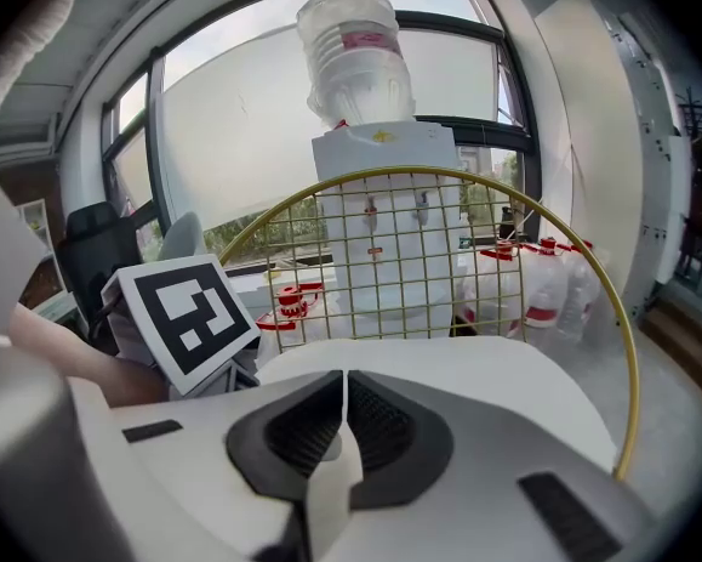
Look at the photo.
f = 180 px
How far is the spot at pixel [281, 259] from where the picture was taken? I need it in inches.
47.2
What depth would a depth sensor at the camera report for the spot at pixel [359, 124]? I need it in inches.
14.5
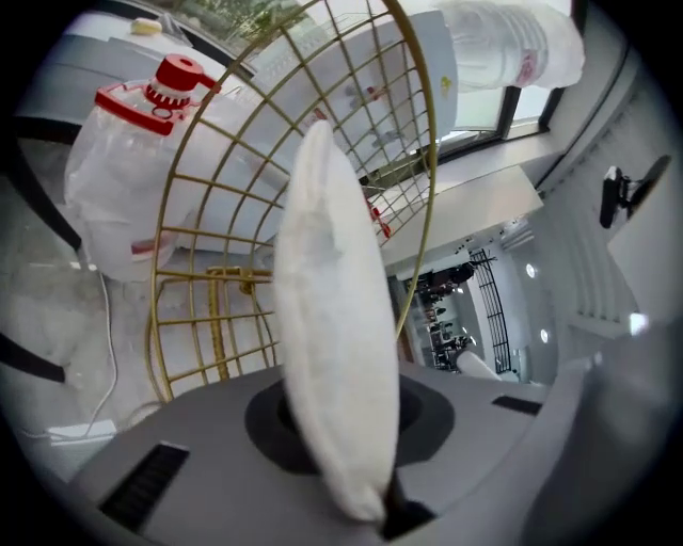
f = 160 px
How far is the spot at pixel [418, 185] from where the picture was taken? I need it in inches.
47.9
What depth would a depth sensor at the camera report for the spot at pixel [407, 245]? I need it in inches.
49.4
